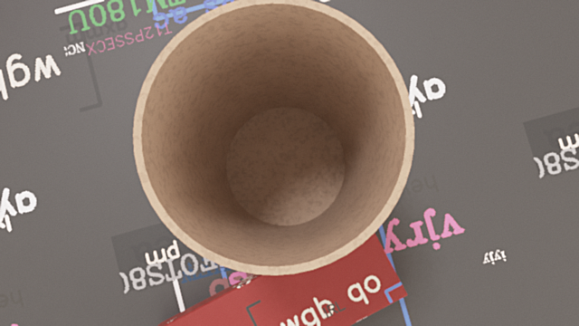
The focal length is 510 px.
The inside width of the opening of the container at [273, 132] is 0.095 m.
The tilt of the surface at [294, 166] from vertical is 90°.
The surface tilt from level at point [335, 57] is 88°.
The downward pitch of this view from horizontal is 86°.
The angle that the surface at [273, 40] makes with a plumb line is 2°.
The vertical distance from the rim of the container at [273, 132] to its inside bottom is 0.173 m.
